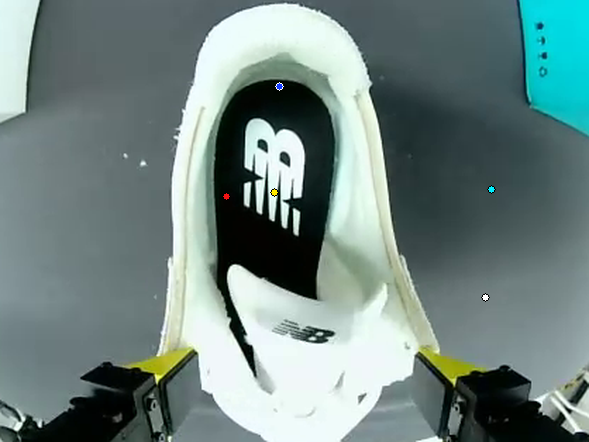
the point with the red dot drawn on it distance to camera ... 5.8 inches
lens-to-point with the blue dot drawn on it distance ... 5.0 inches
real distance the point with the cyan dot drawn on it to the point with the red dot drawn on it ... 7.7 inches
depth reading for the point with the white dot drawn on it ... 8.9 inches
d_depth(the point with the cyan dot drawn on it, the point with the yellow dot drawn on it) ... 2.0 inches
